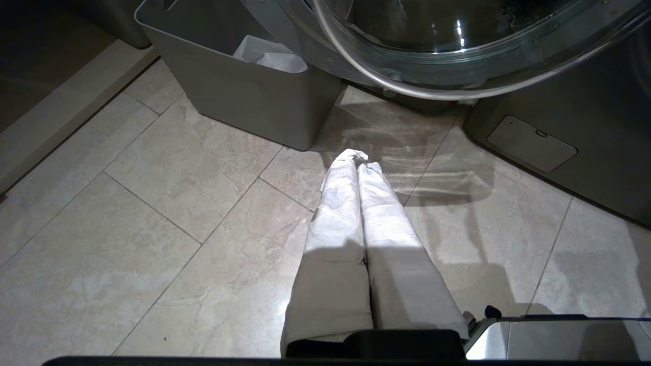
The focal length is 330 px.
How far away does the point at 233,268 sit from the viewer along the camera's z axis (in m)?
0.75

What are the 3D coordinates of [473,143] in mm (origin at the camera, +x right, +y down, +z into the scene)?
(392, -109, 880)

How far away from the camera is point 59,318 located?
70.9 cm

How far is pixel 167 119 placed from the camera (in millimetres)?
904

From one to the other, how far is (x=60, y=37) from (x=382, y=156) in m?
0.97

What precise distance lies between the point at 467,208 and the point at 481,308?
236 mm

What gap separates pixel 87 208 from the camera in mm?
800

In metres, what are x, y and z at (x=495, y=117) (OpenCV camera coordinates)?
(0.388, -0.154, 0.757)

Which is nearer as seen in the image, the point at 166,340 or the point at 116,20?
the point at 166,340

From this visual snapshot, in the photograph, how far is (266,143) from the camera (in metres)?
0.88

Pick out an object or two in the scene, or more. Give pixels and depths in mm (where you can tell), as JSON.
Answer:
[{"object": "white cloth", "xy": [269, 53]}, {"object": "grey laundry basket", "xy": [244, 96], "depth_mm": 713}]

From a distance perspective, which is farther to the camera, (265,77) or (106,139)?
(106,139)

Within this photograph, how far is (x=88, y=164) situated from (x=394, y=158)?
30.77 inches

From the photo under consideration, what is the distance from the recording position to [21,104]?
876 mm

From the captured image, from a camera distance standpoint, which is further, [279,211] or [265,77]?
[279,211]

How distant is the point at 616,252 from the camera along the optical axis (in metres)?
0.78

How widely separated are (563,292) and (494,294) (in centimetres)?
16.2

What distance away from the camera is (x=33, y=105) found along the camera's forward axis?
87.8cm
